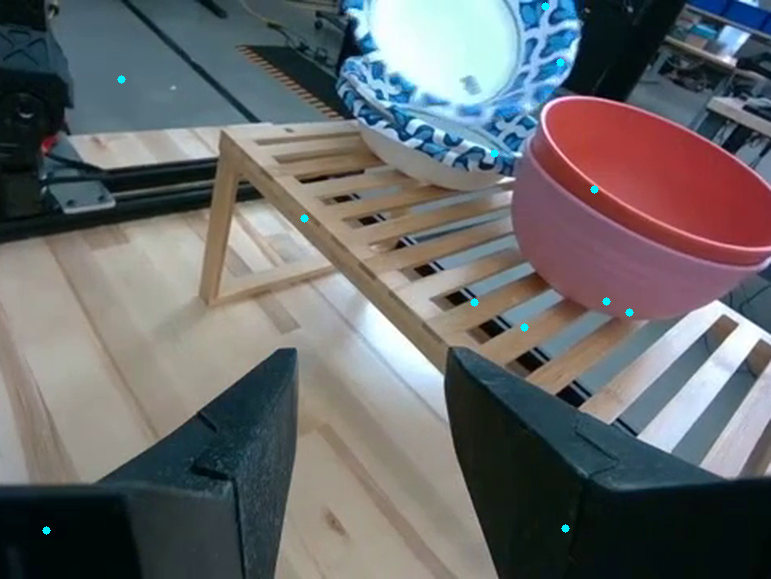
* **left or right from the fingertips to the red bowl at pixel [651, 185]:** right
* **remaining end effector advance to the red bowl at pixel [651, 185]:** 26.4 centimetres
